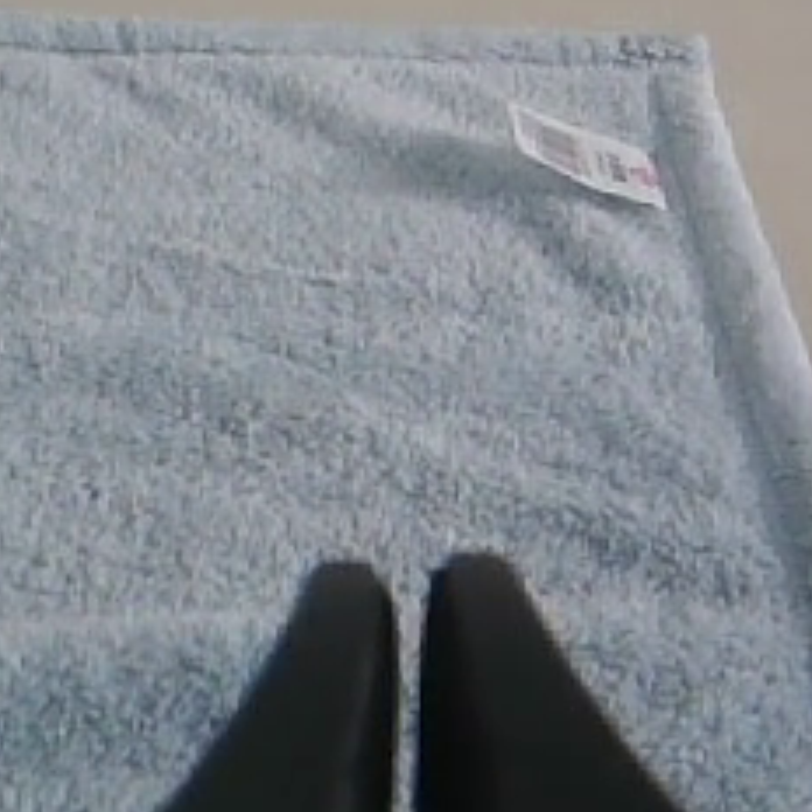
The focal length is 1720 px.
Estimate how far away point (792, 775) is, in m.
0.318
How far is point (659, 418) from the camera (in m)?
0.396
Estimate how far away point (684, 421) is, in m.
0.395
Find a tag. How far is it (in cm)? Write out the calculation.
Location: (614, 169)
Edge pixels: (513, 132), (658, 184)
Span in the image = √((658 - 513)² + (184 - 132)²) = 154 px
Real span ≈ 4.5 cm
Distance = focal length × real span / span in the image = 1720 × 4.5 / 154 = 50.3 cm
